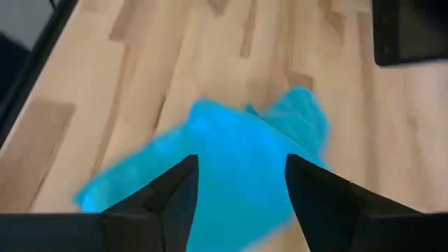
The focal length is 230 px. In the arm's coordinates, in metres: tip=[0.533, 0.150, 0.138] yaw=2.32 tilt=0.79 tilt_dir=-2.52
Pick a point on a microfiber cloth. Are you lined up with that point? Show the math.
Microfiber cloth: at (241, 189)
Where the gripper would land if lowered vertically: (219, 197)
Gap right in the image ~ 0.020 m
Gap up in the image ~ 0.007 m
Image right, in the arm's axes = (cos(yaw), sin(yaw)) = (cos(2.32), sin(2.32)) = (-0.681, 0.732)
Image up, in the arm's axes = (-sin(yaw), cos(yaw)) = (-0.732, -0.681)
Move = gap right * image right + gap up * image up = 0.020 * (-0.681, 0.732) + 0.007 * (-0.732, -0.681) = (-0.019, 0.010) m
New position = tip + move = (0.533, 0.150) + (-0.019, 0.010) = (0.514, 0.160) m
Length of the move = sqrt((-0.019)**2 + 0.010**2) = 0.021 m
Lined up (within 0.02 m)? 0.021 >= 0.02, so no
